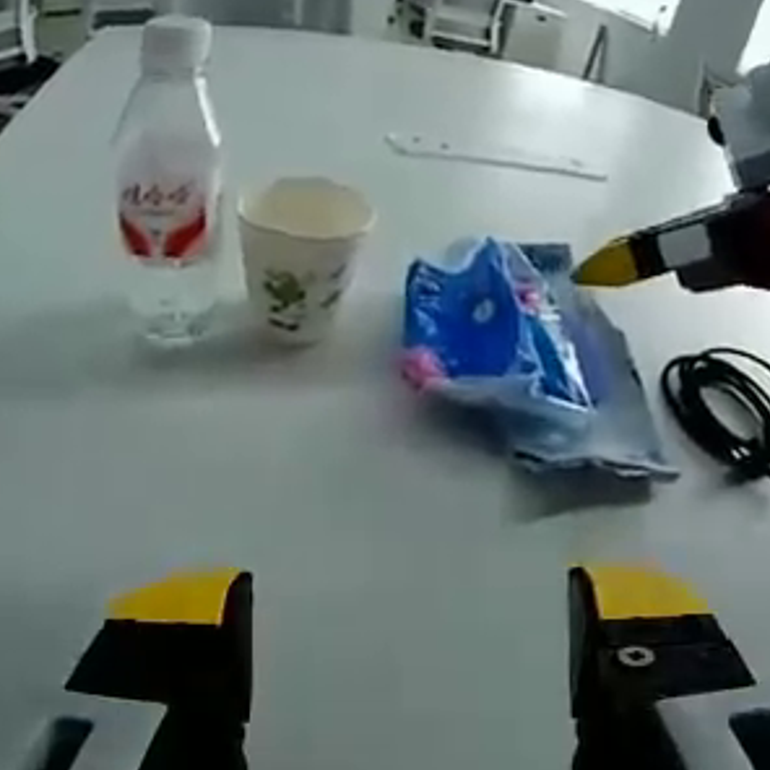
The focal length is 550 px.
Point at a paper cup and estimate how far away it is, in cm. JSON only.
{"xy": [318, 271], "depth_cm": 27.8}
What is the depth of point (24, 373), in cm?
24.9
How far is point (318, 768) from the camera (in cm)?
15.3
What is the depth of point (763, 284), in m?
0.28
